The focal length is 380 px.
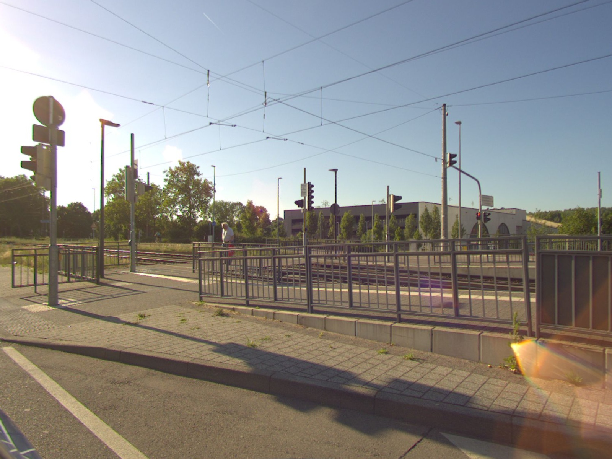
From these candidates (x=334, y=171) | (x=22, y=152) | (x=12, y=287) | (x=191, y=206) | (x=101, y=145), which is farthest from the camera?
(x=191, y=206)

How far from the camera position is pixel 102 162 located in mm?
11201

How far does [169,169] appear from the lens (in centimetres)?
5333

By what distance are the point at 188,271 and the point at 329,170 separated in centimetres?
949

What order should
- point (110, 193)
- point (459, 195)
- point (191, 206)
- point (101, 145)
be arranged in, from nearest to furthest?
point (101, 145)
point (459, 195)
point (191, 206)
point (110, 193)

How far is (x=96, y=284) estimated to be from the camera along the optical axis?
32.5 ft

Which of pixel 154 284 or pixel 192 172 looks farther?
pixel 192 172

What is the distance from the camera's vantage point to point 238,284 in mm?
9476

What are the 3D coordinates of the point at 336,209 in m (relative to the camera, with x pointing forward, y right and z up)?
(19.72, 1.58, 1.02)

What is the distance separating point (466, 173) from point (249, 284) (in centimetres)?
2063

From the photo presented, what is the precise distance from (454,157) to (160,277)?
17.9 m

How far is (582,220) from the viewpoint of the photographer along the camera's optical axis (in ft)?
97.2

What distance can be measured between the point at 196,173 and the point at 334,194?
3839 cm

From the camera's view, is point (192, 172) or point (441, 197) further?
point (192, 172)

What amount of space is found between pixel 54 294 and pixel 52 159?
3.15 metres

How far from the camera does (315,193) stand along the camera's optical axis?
19.2 metres

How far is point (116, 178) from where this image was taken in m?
68.3

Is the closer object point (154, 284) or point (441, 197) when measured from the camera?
point (154, 284)

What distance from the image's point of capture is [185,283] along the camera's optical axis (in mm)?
9953

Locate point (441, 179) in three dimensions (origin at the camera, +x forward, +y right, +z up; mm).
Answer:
(31238, 11048, 3959)

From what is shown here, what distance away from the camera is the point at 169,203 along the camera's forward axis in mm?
52933

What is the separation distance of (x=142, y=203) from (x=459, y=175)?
50.4m

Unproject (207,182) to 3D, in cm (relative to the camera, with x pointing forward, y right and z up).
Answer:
(5416, -1414, 650)
